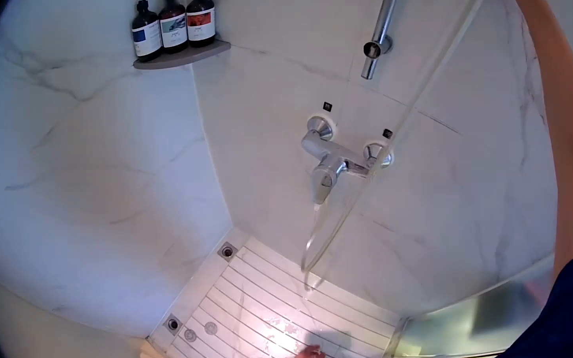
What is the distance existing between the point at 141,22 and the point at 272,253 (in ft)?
4.347

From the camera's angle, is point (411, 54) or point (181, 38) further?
point (181, 38)

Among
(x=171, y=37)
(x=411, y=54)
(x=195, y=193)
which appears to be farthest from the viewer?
(x=195, y=193)

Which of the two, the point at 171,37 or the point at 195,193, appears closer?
the point at 171,37

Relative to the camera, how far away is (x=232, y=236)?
4.897 ft

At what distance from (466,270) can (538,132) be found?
1.766 ft

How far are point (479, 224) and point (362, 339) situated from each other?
3.164 feet

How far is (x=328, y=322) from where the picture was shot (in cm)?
113.5

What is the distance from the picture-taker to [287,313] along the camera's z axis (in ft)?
3.871

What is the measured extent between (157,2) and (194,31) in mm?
146

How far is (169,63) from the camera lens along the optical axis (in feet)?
1.804

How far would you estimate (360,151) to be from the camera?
53.8 centimetres

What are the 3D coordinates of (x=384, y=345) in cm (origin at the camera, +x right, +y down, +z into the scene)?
(50.0, 93.7, 102.1)

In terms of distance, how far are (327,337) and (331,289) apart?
0.958 feet

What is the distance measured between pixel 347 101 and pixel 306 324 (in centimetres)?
115.3

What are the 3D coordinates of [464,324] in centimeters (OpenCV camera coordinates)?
(68.6, 60.3, 63.9)

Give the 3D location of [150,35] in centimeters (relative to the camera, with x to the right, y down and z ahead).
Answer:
(-36.0, -35.0, 45.3)

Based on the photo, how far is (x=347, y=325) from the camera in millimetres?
1109

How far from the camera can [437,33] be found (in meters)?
0.258

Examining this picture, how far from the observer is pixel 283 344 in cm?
110.6

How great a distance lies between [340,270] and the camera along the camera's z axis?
112.9 cm

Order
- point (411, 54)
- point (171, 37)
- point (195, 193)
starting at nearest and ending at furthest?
point (411, 54)
point (171, 37)
point (195, 193)
